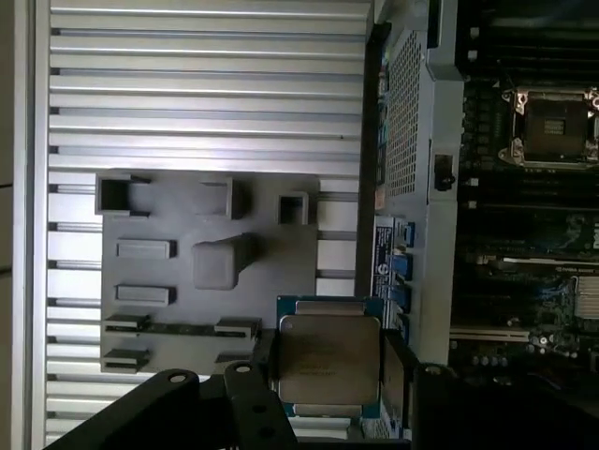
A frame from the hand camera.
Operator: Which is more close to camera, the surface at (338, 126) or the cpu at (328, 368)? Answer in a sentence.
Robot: For the surface at (338, 126) versus the cpu at (328, 368), closer to the camera is the cpu at (328, 368).
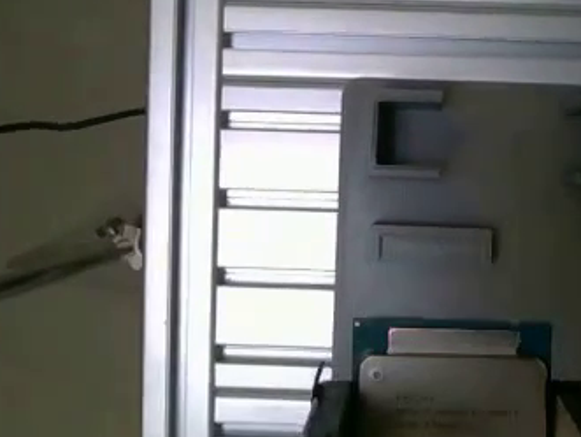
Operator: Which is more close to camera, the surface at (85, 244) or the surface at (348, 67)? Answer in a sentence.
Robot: For the surface at (85, 244) versus the surface at (348, 67), closer to the camera is the surface at (348, 67).
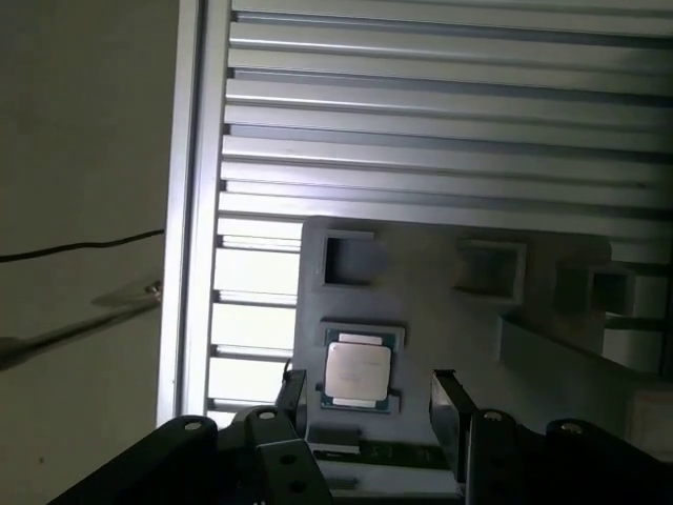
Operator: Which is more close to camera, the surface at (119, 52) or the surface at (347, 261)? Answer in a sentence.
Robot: For the surface at (119, 52) versus the surface at (347, 261), closer to the camera is the surface at (347, 261).
